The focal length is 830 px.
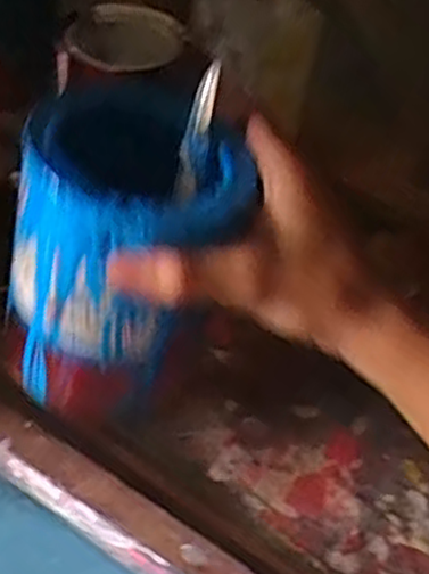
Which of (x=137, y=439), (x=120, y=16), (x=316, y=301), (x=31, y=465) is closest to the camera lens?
(x=316, y=301)

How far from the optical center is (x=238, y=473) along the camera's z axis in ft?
1.830

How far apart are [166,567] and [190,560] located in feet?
0.048

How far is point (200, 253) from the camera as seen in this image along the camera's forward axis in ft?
1.197

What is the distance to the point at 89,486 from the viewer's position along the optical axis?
0.498 m

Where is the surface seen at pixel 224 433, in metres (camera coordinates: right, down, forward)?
(0.007, 0.104, 0.580)

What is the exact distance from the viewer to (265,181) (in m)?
0.396

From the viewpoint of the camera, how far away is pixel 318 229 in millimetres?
375

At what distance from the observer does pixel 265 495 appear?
548 mm

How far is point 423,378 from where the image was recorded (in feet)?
1.267

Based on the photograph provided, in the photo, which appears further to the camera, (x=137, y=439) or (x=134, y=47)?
(x=134, y=47)

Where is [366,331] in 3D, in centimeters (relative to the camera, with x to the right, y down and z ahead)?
(7.0, 2.1, 38.0)

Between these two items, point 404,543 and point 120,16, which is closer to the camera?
point 404,543

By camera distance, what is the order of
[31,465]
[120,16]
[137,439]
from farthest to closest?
[120,16]
[137,439]
[31,465]

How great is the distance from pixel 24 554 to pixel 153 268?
245 mm

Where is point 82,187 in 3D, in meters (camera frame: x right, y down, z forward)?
(-0.058, -0.043, 0.365)

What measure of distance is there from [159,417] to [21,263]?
203 mm

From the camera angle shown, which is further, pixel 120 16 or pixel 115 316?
pixel 120 16

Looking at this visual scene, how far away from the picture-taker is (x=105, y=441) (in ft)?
1.885

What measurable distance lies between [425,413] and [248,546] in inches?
7.59

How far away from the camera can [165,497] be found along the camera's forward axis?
0.557 metres

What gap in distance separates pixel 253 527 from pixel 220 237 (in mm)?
252

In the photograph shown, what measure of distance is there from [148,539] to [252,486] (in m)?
0.098
